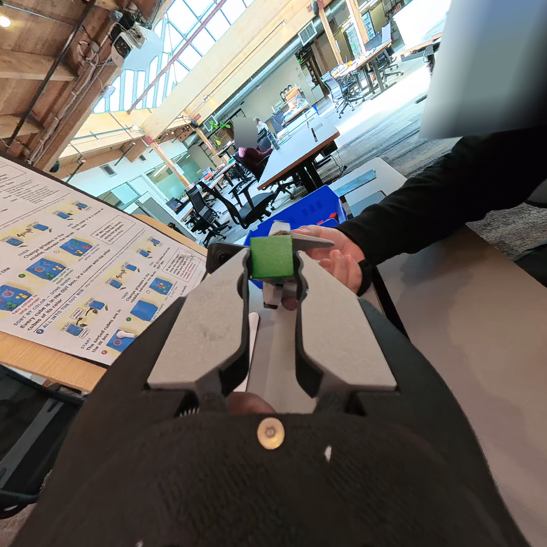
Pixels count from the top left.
Taking 200 cm as the threshold, is pixel (525, 234) beyond it from the camera? (Y/N)
=> N
From the camera, how far is pixel (11, 313)? Report lengths in cm.
=> About 27.9 cm
Depth of pixel (26, 173) from the viewer? Report lengths in cm.
=> About 41.8 cm
Depth check: is pixel (394, 44) in front of pixel (42, 202) from the camera's point of view? (Y/N)
=> N
Can you tell how far pixel (24, 461) is from the camera? Report lengths in cm.
=> About 120.6 cm
Depth to pixel (85, 307), please. Report lengths in cm.
=> About 32.7 cm
Judging from the image, how far is pixel (525, 234) from pixel (394, 44)? Report lengths in cm.
=> About 506.5 cm
